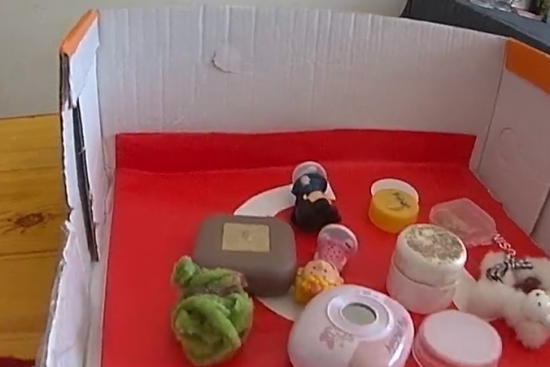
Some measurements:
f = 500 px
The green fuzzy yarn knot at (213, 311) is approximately 0.031 m in width.
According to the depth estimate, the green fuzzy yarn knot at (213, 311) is 0.180 m from the camera.
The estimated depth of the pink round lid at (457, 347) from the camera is 0.191 m.
